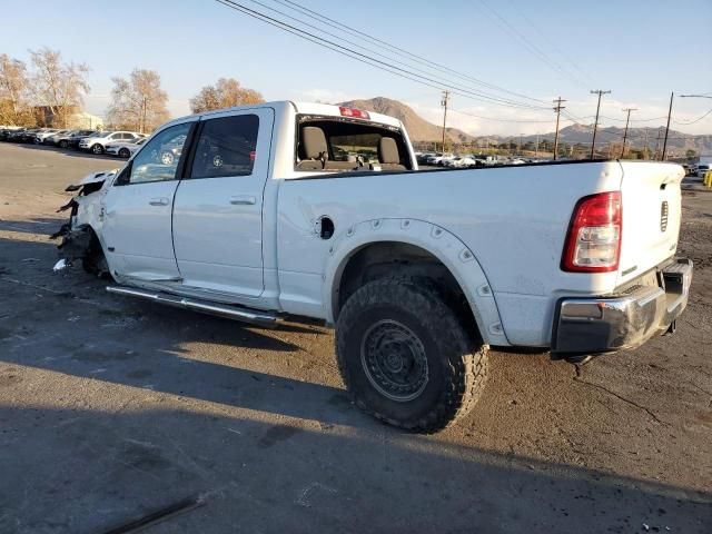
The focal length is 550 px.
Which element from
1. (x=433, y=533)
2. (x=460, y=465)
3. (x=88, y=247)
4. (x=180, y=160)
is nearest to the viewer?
(x=433, y=533)

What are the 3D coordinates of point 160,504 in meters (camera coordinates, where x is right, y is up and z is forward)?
(-0.94, -1.14, 2.63)

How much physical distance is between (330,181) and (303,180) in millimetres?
266

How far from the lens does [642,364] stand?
14.8ft

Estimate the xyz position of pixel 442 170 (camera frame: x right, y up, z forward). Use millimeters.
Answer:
(496, 554, 3148)

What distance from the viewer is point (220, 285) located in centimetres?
445

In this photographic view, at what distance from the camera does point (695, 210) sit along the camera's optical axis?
64.6 feet

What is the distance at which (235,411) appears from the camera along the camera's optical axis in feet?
11.8

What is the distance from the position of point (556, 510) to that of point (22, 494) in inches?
103

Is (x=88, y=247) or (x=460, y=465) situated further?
(x=88, y=247)

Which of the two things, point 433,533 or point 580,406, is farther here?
point 580,406

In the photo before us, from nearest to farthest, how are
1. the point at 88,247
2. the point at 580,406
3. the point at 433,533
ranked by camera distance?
the point at 433,533 < the point at 580,406 < the point at 88,247

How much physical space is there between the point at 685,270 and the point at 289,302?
2.66m

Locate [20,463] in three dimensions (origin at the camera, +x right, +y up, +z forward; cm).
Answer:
(-180, -105, 293)

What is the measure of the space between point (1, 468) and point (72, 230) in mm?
4215

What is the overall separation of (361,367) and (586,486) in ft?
4.66

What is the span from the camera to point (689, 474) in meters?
2.98

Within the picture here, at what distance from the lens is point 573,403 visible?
3.82m

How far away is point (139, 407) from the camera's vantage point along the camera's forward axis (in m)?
3.61

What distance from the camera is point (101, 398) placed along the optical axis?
146 inches

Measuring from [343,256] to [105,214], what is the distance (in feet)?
10.6

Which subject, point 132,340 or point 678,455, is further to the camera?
point 132,340

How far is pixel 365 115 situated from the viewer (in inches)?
201
